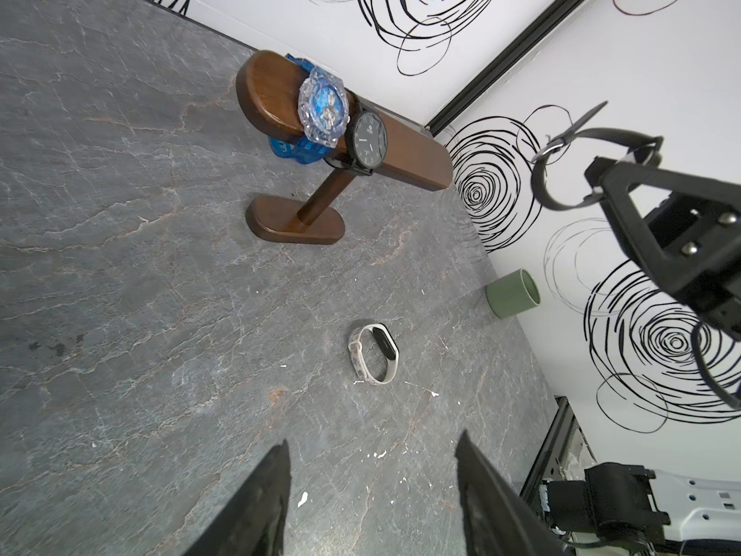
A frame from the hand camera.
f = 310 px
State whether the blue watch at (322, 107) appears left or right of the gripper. left
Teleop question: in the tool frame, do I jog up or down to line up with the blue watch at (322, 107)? up
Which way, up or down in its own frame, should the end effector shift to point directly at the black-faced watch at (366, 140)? up
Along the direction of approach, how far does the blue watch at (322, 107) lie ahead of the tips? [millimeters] 171 mm
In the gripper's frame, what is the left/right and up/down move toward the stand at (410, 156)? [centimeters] 3.8 cm to the right and 5.3 cm up
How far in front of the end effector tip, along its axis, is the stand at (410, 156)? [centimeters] 25.8 cm
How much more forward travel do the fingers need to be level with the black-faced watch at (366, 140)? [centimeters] 20.5 cm
